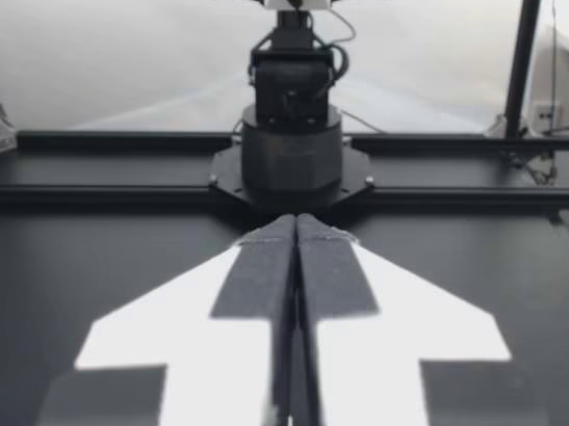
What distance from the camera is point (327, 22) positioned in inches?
38.42

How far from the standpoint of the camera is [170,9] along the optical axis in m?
0.96

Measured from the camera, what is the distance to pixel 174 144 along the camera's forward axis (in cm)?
94.4

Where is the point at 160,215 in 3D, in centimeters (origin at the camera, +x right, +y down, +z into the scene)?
(-14.3, 0.3, 77.4)

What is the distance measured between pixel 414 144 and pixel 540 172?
18.2 centimetres

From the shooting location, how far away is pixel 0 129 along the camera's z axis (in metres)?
0.94

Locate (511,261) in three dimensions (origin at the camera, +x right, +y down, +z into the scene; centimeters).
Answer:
(23.3, 5.0, 67.8)

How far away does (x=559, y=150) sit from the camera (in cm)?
92.0

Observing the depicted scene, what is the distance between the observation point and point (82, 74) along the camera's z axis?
1.01 metres

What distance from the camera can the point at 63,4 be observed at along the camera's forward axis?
3.135ft

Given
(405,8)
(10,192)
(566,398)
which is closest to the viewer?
(566,398)

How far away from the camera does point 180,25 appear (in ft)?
3.19

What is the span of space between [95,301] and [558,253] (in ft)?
1.54

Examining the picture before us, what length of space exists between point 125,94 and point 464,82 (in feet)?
1.71

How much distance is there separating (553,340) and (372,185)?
291 mm

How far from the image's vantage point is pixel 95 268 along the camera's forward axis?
2.239 feet

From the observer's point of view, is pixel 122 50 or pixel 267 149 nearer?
pixel 267 149

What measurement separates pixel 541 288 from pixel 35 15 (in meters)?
0.78

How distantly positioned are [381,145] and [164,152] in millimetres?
302

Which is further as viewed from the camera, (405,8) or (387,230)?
(405,8)

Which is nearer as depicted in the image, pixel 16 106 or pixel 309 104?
pixel 309 104

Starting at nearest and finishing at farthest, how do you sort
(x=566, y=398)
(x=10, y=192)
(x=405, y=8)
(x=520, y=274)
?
(x=566, y=398), (x=520, y=274), (x=10, y=192), (x=405, y=8)

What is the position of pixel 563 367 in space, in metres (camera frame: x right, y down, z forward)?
(0.229, 0.127, 0.541)
